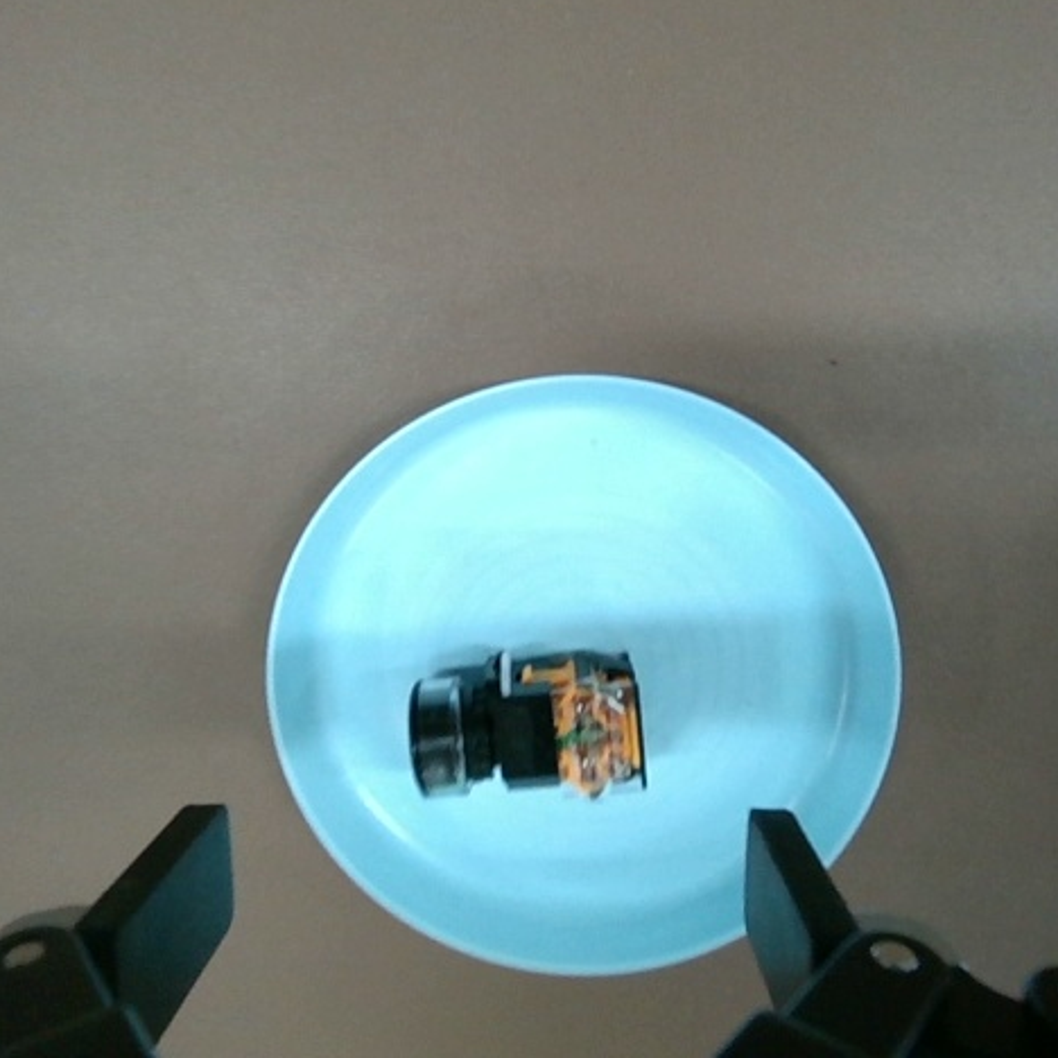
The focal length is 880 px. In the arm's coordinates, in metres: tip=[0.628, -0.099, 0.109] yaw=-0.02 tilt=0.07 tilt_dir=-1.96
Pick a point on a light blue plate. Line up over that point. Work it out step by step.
Light blue plate: at (609, 514)
Spot straight below the gripper: (514, 700)
Gap right in the image ~ 0.028 m
Gap up in the image ~ 0.049 m
Image right, in the arm's axes = (cos(yaw), sin(yaw)) = (cos(-0.02), sin(-0.02)) = (1.000, -0.020)
Image up, in the arm's axes = (-sin(yaw), cos(yaw)) = (0.020, 1.000)
Move = gap right * image right + gap up * image up = 0.028 * (1.000, -0.020) + 0.049 * (0.020, 1.000) = (0.029, 0.048) m
Target = tip + move = (0.628, -0.099) + (0.029, 0.048) = (0.657, -0.051) m
Length of the move = sqrt(0.029**2 + 0.048**2) = 0.056 m
Lined up before the move (within 0.02 m)? 0.056 >= 0.02, so no
